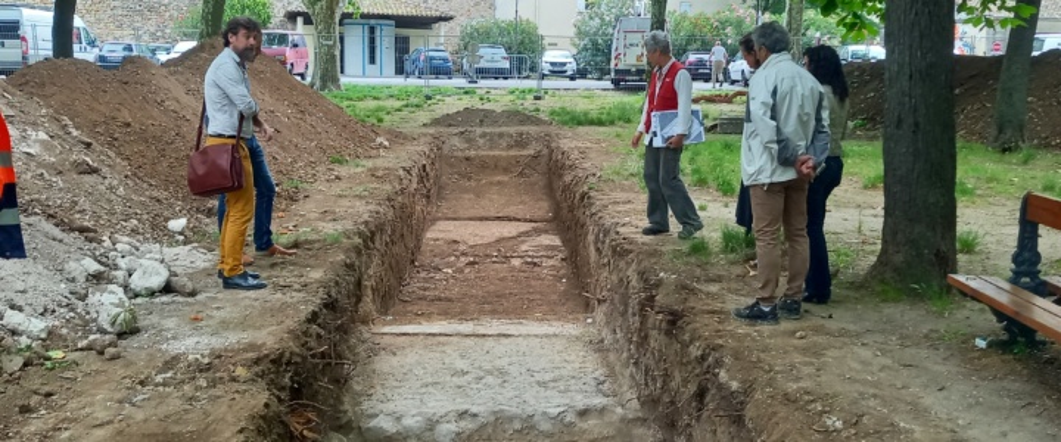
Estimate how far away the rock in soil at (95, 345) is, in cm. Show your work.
Opposite edges: (77, 342), (117, 345)
Physical size: about 21.5 cm
Apparent size = sqrt((117 - 77)^2 + (345 - 342)^2) = 40 px
Focal length: about 1070 px
Distance from the camera = focal length * physical size / apparent size = 1070 * 21.5 / 40 = 575.1 cm
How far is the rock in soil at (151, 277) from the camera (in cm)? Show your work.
Opposite edges: (129, 277), (169, 277)
Physical size: about 26.8 cm
Apparent size = 169 - 129 = 40 px
Distance from the camera = focal length * physical size / apparent size = 1070 * 26.8 / 40 = 716.9 cm
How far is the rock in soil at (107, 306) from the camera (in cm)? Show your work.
Opposite edges: (111, 284), (111, 334)
Physical size: about 29.5 cm
Apparent size = 334 - 284 = 50 px
Distance from the camera = focal length * physical size / apparent size = 1070 * 29.5 / 50 = 631.3 cm
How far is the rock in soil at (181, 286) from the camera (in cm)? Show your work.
Opposite edges: (166, 282), (198, 290)
Physical size: about 21.9 cm
Apparent size = sqrt((198 - 166)^2 + (290 - 282)^2) = 33 px
Distance from the camera = focal length * physical size / apparent size = 1070 * 21.9 / 33 = 710.1 cm
